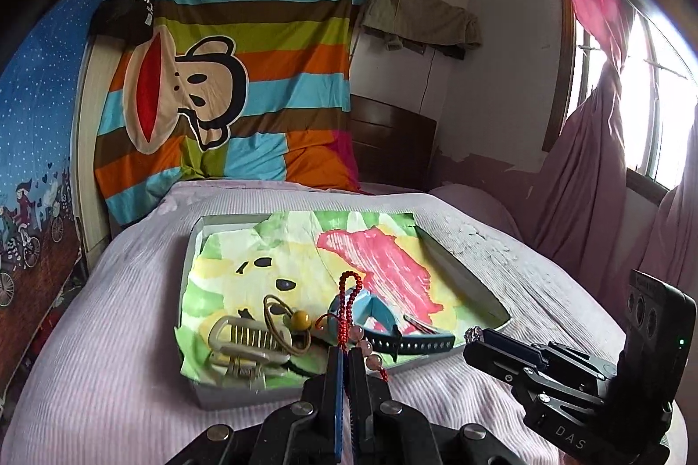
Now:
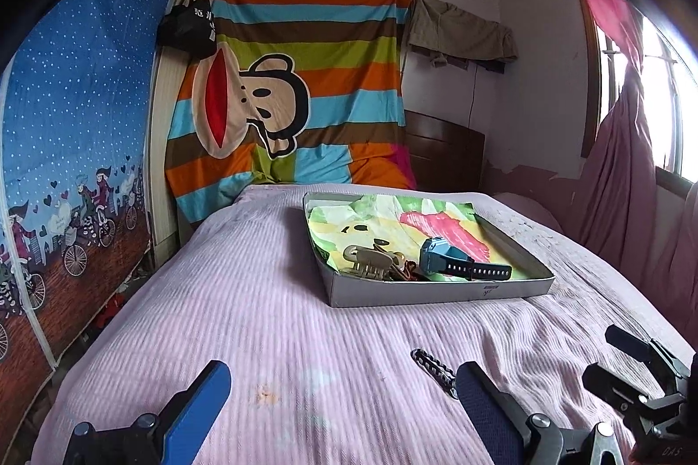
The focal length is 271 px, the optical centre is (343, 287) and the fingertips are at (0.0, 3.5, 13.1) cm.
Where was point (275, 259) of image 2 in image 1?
[140, 339]
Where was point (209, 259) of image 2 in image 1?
[71, 348]
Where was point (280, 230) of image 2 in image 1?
[158, 281]
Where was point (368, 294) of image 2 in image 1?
[242, 398]
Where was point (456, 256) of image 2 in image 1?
[378, 320]
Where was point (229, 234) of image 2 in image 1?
[102, 294]
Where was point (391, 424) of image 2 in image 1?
out of view
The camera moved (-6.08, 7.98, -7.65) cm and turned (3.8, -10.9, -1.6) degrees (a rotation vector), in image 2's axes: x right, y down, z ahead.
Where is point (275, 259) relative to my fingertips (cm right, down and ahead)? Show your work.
Same point in image 1: (140, 339)
Lens distortion: too large to triangulate
Depth by eye ≈ 27.3 cm
Right of the camera ≈ -7.0 cm
Down from the camera ≈ -2.9 cm
From the fingertips = (right, down, depth) - fingertips = (-7.0, -2.9, 27.3) - (0.0, 3.5, 13.1) = (-7.0, -6.4, 14.2) cm
Between the fingers? no
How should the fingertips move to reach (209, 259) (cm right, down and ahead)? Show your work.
Same point in image 1: (71, 348)
Lens distortion: too large to triangulate
Depth by eye ≈ 23.9 cm
Right of the camera ≈ -13.0 cm
Down from the camera ≈ -2.7 cm
From the fingertips = (right, down, depth) - fingertips = (-13.0, -2.7, 23.9) - (0.0, 3.5, 13.1) = (-13.0, -6.2, 10.8) cm
Between the fingers? no
